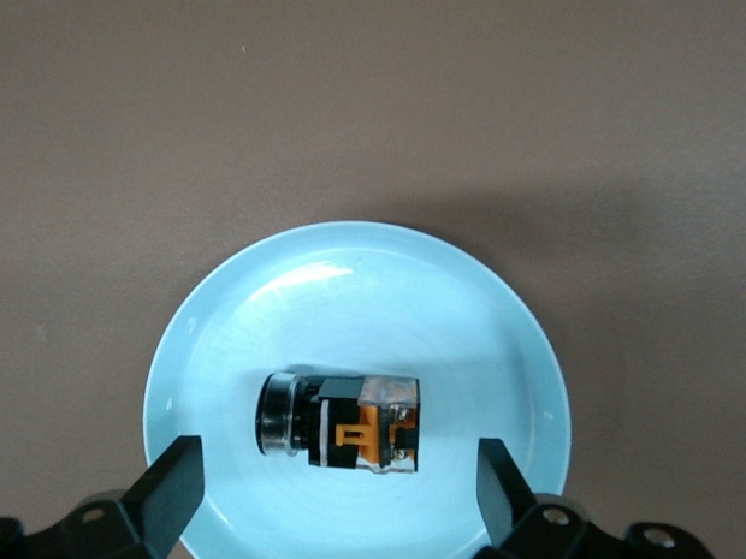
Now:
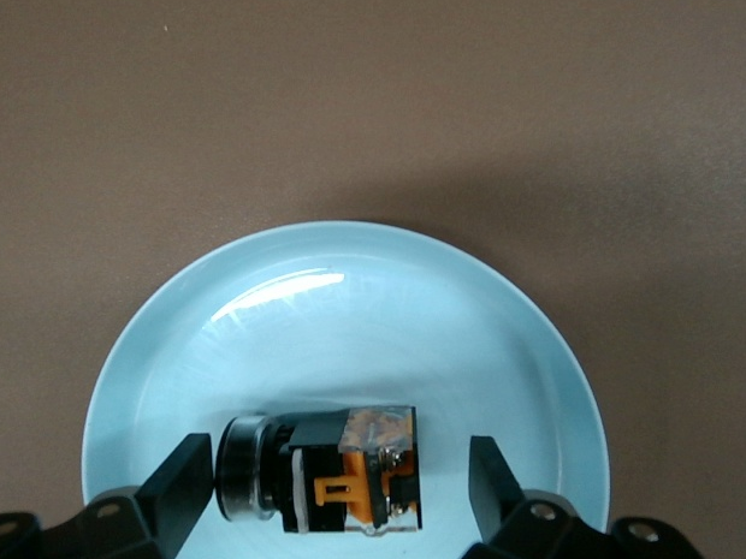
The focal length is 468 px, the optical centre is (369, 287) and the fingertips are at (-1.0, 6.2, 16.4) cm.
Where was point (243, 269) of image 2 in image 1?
[288, 254]
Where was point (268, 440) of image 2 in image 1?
[300, 392]
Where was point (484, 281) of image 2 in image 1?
[485, 282]
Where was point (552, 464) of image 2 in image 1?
[526, 437]
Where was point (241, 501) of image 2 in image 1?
[275, 440]
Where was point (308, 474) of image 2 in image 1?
[332, 421]
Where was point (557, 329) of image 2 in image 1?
[542, 328]
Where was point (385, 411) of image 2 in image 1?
[394, 380]
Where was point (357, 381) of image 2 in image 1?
[374, 353]
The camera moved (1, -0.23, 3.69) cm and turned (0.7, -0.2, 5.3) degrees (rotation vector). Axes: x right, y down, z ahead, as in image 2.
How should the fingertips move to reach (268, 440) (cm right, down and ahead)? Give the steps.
Match in image 1: (300, 392)
Lens distortion: small
Without the rotation = (300, 392) rotated by (-0.7, 0.2, -5.3) degrees = (312, 404)
Disparity in x = 312 - 268 = 44 px
Pixels from centre = 312 - 369 = -57 px
Depth = (focal length * move right - pixels from centre * move ahead) / disparity = (468 * 1 - (-57) * 3.69) / 44 = (468 - (-210.33)) / 44 = 678.33 / 44 = 15.4 cm
Right of the camera = (x - centre x) * depth / focal length = (268 - 369) * 15.4 / 468 = -3.3 cm
Down from the camera = (y - centre y) * depth / focal length = (440 - 287) * 15.4 / 468 = 5.0 cm
Offset = (right, down, depth) - fingertips = (-3.3, 5.0, 15.4) - (-1.0, 6.2, 16.4) = (-2.3, -1.2, -1.0) cm
Would the fingertips close on that exact spot? maybe
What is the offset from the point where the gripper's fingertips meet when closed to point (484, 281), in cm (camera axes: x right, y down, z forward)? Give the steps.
Match in image 1: (485, 282)
Lens distortion: small
Without the rotation = (485, 282) rotated by (-0.7, 0.2, -5.3) degrees = (486, 277)
Disparity in y = 277 - 281 = -4 px, too small to triangulate
Depth by eye ≈ 15.4 cm
Right of the camera = (x - centre x) * depth / focal length = (484 - 369) * 15.4 / 468 = 3.8 cm
Down from the camera = (y - centre y) * depth / focal length = (281 - 287) * 15.4 / 468 = -0.2 cm
Offset = (right, down, depth) - fingertips = (3.8, -0.2, 15.4) - (-1.0, 6.2, 16.4) = (4.8, -6.4, -1.0) cm
Would the fingertips close on that exact spot? no
